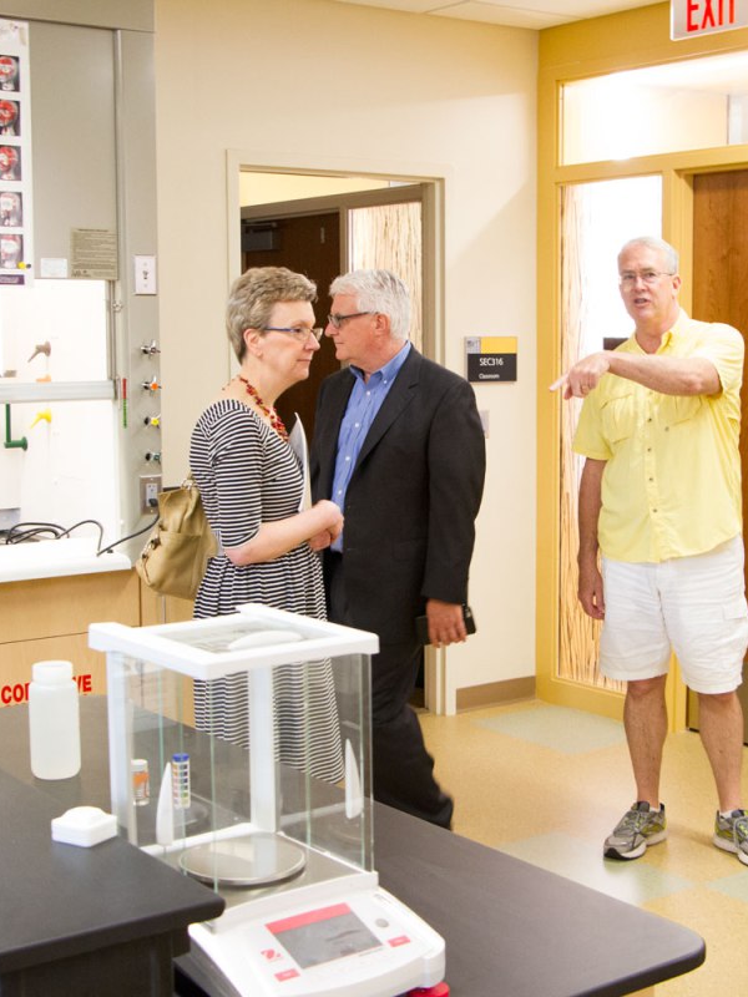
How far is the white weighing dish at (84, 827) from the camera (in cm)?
155.7
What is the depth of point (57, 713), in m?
2.021
